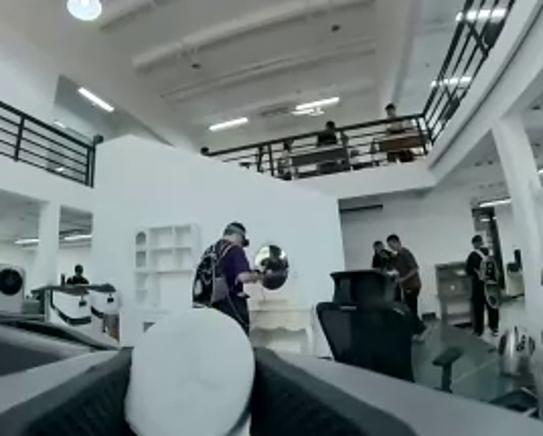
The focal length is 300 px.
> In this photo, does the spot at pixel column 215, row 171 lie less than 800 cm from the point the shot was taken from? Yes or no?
yes
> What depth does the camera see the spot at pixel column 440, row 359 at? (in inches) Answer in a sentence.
From the lens, the spot at pixel column 440, row 359 is about 55.3 in away.
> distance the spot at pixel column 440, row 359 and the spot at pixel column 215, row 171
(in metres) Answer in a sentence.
The estimated distance from the spot at pixel column 215, row 171 to the spot at pixel column 440, row 359 is 3.711 m.
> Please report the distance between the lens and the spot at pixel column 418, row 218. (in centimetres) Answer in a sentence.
The camera sees the spot at pixel column 418, row 218 at a depth of 581.5 cm.
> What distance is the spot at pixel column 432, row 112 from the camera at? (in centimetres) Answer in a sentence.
Seen from the camera, the spot at pixel column 432, row 112 lies at a depth of 509.7 cm.
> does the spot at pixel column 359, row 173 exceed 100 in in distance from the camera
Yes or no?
yes
